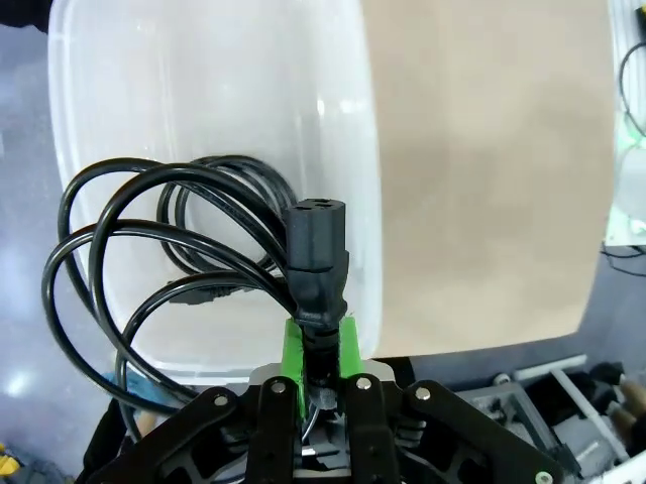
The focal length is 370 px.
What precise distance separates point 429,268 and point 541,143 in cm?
18.2

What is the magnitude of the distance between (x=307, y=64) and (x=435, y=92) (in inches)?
4.72

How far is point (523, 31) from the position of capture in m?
0.283

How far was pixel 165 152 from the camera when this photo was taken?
12.07 inches

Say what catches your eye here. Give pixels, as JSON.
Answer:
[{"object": "power cord", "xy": [316, 252]}]

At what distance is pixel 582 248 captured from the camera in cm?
36.9

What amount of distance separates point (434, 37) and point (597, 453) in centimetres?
190.3

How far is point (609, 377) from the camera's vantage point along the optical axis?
5.146ft

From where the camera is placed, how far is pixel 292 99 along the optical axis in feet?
0.986

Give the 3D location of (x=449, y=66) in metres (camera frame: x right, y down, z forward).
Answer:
(0.120, -0.171, 0.298)

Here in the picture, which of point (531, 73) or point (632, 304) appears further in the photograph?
point (632, 304)

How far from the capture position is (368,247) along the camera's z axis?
0.796 ft

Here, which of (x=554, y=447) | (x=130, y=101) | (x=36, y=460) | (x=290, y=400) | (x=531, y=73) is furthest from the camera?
(x=36, y=460)

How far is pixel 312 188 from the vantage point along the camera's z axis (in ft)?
1.078

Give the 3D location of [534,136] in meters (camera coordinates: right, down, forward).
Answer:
(0.221, -0.116, 0.322)

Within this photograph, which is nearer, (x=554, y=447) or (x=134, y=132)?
(x=134, y=132)

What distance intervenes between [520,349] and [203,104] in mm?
1670

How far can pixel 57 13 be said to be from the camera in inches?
6.57
